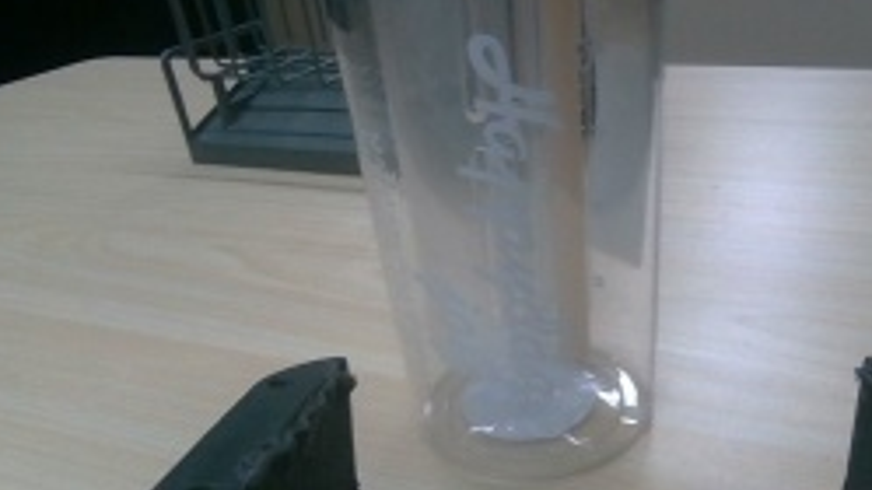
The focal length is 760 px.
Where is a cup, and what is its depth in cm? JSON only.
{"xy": [492, 26], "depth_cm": 15.3}
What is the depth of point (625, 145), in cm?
17.4
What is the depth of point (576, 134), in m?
0.167
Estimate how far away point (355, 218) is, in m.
0.372
